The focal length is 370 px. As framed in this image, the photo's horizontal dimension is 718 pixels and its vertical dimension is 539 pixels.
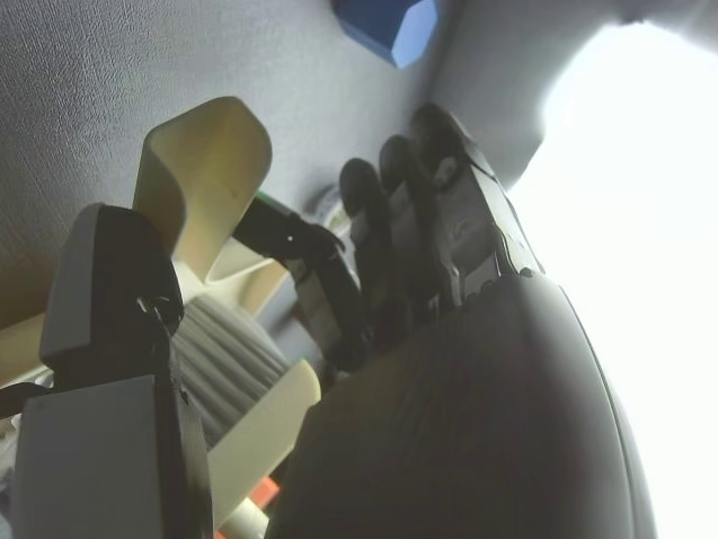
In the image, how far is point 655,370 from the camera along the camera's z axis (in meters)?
0.33

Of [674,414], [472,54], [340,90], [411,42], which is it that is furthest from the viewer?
[674,414]

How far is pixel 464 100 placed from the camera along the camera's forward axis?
0.984ft

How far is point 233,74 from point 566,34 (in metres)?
0.20

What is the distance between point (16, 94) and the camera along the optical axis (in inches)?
4.28

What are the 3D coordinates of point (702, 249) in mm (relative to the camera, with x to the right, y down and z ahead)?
(245, -15, 247)

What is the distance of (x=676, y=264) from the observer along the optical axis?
10.46 inches

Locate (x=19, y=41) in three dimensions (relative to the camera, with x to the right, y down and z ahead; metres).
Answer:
(-0.089, -0.060, 0.102)

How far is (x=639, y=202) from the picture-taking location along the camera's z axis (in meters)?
0.26

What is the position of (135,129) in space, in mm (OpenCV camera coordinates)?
(-82, -51, 144)

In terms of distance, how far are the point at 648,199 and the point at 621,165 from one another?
0.105ft

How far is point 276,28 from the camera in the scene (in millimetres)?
163

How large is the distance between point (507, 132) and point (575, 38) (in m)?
0.07

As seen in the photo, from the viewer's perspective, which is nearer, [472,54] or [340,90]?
[340,90]

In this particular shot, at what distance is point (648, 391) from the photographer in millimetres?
347

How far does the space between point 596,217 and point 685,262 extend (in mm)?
71

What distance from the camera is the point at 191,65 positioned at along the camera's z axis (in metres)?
0.14

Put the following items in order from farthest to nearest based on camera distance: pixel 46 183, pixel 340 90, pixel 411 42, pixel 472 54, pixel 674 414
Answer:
pixel 674 414
pixel 472 54
pixel 340 90
pixel 411 42
pixel 46 183

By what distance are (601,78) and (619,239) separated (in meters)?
0.12

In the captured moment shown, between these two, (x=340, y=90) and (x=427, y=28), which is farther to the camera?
(x=340, y=90)

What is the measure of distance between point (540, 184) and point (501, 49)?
104 millimetres

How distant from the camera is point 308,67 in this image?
192mm
